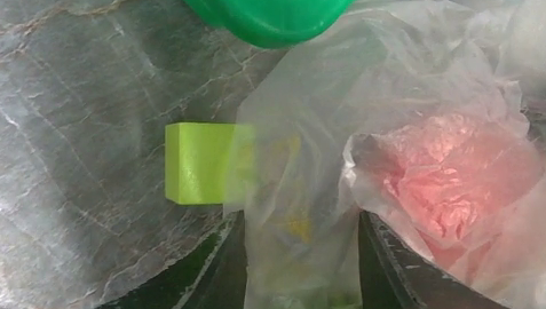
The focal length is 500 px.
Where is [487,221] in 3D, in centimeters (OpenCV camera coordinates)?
(7.4, 2.3, 16.5)

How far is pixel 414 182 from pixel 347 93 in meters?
0.037

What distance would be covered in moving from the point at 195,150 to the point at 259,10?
5.1cm

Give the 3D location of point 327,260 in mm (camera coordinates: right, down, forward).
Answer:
(18, 34, 156)

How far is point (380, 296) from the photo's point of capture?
0.101 m

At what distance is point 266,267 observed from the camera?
15.9 centimetres

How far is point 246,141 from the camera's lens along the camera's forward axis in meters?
0.159

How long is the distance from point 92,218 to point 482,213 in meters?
0.130

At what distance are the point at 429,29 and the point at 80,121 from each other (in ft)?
0.401

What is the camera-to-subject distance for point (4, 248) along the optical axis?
0.155 metres

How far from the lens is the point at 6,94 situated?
15.5cm

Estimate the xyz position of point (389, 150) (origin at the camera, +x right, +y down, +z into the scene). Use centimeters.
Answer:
(3.9, -0.1, 16.2)

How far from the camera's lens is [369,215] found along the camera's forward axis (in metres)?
0.138

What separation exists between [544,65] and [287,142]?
4.09 inches

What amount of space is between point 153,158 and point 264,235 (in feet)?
0.153

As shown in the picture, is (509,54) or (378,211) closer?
(378,211)

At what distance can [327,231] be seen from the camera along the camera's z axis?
6.16 inches

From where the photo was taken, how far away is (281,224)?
15.8 centimetres

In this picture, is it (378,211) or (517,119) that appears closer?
(378,211)

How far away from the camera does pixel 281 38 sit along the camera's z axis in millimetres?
123
